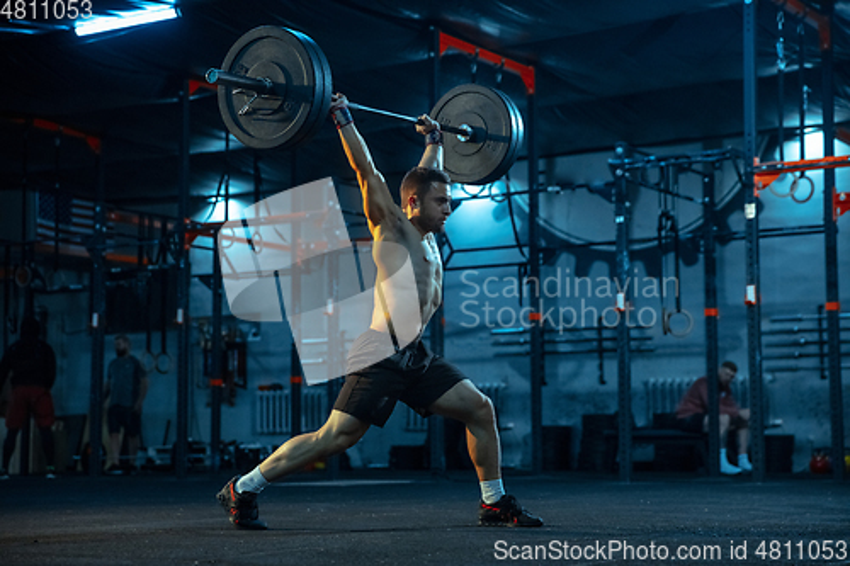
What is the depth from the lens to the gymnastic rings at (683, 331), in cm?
989.5
